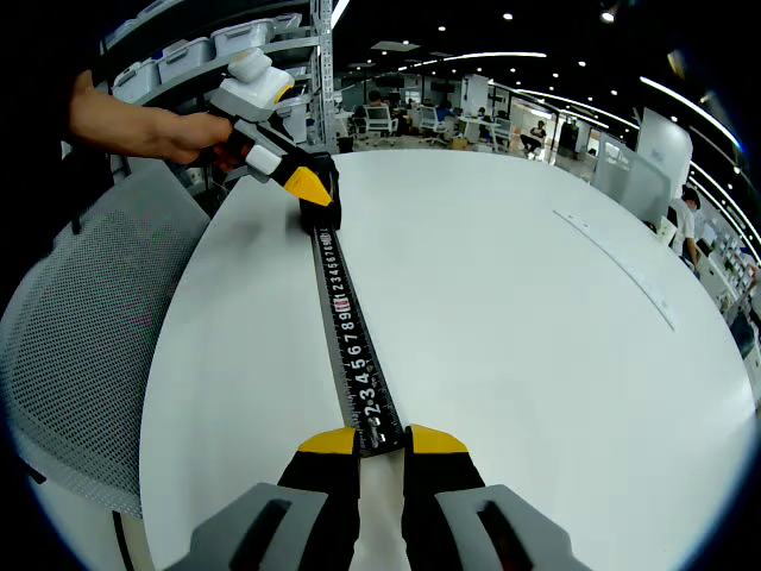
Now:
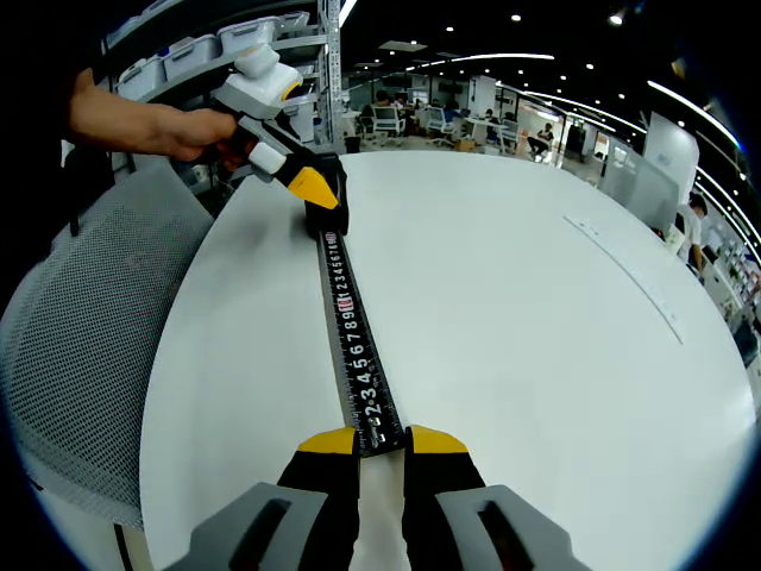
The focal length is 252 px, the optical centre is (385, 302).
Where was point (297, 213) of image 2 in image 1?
[292, 211]
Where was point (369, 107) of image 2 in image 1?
[361, 108]
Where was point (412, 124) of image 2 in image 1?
[404, 123]
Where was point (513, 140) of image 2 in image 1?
[505, 138]
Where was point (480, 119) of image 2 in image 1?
[473, 118]
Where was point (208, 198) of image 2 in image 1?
[204, 199]
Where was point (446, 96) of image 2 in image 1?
[439, 96]
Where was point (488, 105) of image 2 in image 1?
[480, 103]
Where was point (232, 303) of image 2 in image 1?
[230, 300]
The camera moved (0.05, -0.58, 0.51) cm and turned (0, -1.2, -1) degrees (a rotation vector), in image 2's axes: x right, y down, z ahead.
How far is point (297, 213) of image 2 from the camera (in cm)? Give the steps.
In image 1: (292, 211)
Lens distortion: too large to triangulate
Depth by eye: about 31.2 cm
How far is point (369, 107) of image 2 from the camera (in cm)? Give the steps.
In image 1: (361, 108)
Lens distortion: too large to triangulate
Depth by eye: about 323.4 cm
